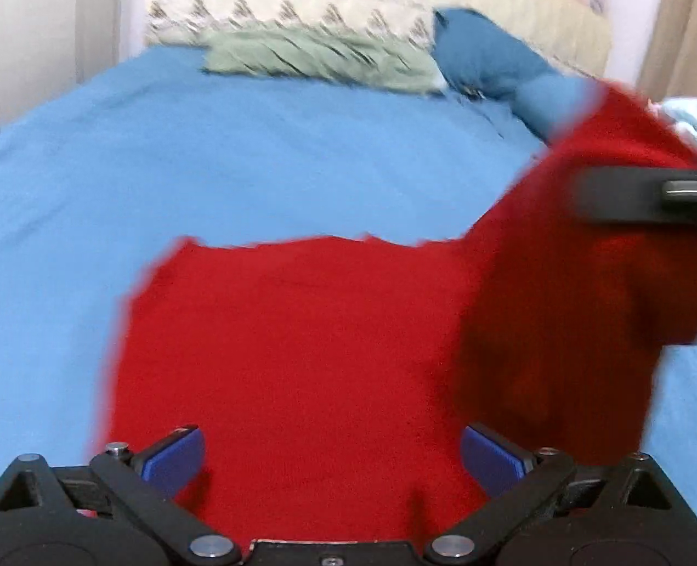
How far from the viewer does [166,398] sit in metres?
0.185

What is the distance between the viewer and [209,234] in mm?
313

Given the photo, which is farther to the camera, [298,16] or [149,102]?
[298,16]

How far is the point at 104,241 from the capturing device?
28.6 cm

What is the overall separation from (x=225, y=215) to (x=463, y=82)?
3.743ft

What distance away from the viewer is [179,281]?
0.258m

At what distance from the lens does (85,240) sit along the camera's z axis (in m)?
0.283

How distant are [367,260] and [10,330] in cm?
26.6

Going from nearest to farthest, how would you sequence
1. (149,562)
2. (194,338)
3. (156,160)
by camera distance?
(149,562) → (194,338) → (156,160)

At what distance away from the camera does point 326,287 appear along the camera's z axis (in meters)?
0.279

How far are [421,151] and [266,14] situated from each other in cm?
97.9

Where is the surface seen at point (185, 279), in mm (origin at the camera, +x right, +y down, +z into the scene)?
(-110, -4, 259)

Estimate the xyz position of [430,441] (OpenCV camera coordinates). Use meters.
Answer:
(0.043, 0.080, 0.193)

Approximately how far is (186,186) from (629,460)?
40.6 centimetres

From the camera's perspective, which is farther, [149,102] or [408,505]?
[149,102]

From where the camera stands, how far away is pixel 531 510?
0.066 metres

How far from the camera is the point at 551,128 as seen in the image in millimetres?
865

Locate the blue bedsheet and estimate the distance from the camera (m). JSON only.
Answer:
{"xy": [35, 202], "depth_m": 0.315}
